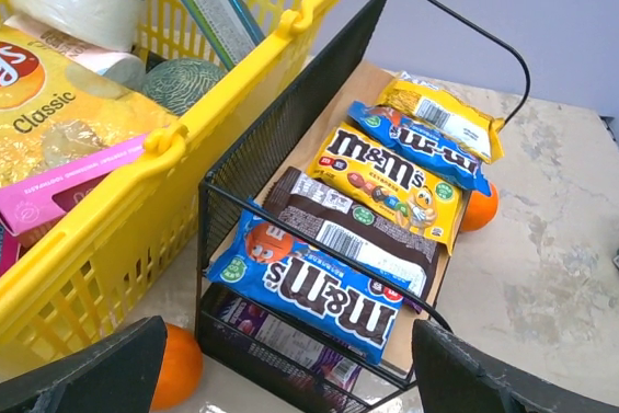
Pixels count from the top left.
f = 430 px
Prompt: If a box is put right beside the orange near [183, 360] on its right-hand side in the picture, is it horizontally closer to the yellow packet near [404, 193] than the orange near [183, 360] is?
Response: Yes

Prompt: If the image were wrongly displayed as its mirror image, which way would one look from the orange near [183, 360] to find the yellow packet near [404, 193], left or right?
Response: Left

